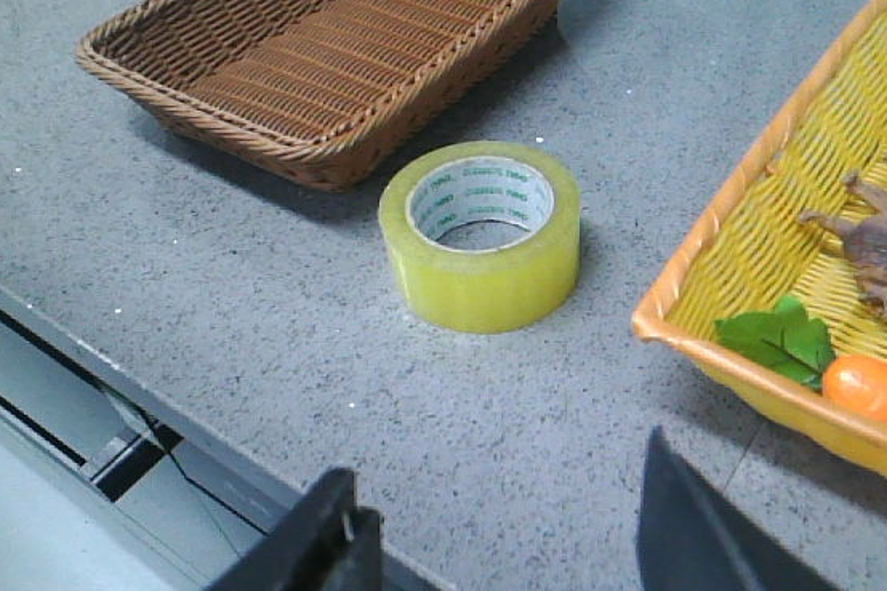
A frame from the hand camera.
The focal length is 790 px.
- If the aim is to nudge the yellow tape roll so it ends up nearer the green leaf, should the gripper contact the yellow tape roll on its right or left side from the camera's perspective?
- left
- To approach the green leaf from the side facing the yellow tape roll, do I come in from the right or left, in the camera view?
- left
